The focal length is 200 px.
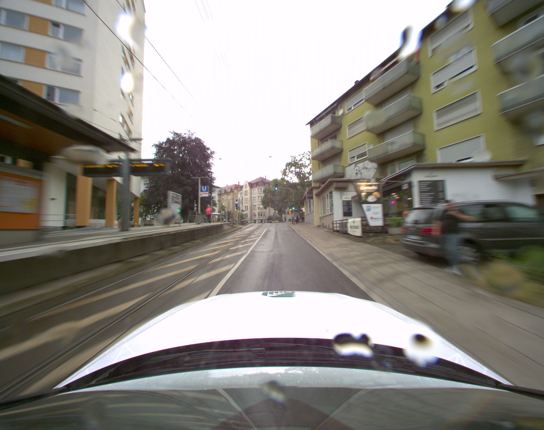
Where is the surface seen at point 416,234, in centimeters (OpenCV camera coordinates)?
(407, 60, 588)

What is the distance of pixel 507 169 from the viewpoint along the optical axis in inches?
439

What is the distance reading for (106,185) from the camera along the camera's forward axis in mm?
21909

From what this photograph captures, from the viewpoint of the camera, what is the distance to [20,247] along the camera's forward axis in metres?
3.60

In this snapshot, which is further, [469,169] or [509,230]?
[469,169]

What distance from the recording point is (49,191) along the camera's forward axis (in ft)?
19.5

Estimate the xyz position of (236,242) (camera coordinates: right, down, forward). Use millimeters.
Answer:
(-2109, 1514, 10790)

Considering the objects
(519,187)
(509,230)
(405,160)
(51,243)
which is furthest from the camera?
(405,160)

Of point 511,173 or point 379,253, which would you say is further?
point 511,173

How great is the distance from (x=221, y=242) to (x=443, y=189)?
1252 centimetres

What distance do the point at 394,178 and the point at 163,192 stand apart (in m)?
35.9

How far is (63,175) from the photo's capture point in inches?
726

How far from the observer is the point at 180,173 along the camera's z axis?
121 feet

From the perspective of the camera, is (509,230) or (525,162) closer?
(509,230)

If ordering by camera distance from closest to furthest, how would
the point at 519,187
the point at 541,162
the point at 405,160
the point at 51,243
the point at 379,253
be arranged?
1. the point at 51,243
2. the point at 379,253
3. the point at 541,162
4. the point at 519,187
5. the point at 405,160

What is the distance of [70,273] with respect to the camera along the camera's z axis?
477cm

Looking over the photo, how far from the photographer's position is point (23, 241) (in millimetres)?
4416

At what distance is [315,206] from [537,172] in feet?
57.2

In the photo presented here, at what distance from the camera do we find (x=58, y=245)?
4235mm

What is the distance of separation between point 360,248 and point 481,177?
30.0 ft

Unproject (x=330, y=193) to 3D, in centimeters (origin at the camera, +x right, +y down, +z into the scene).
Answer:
(583, -212, 2171)

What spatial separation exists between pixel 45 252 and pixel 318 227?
20528 millimetres

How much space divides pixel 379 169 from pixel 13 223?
69.7ft
